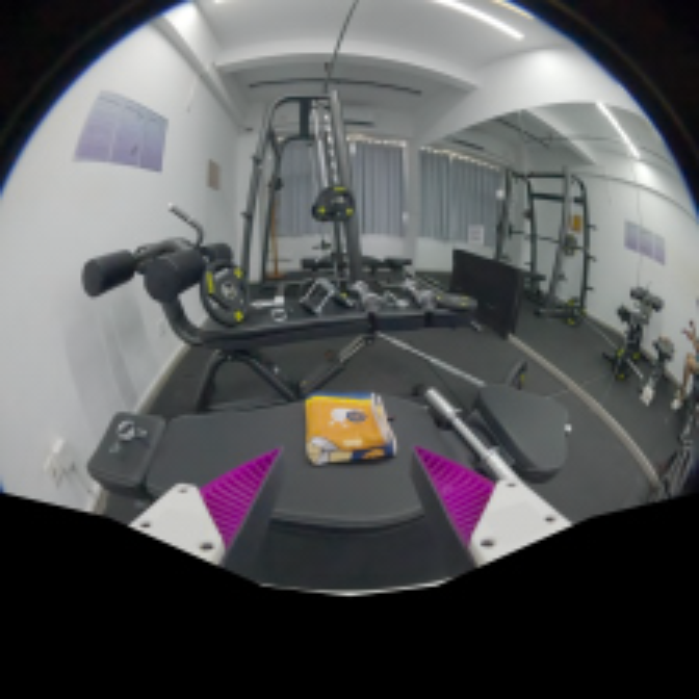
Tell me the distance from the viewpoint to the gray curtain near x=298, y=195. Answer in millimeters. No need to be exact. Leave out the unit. 4199
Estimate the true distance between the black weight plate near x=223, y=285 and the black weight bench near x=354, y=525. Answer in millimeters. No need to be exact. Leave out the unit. 915
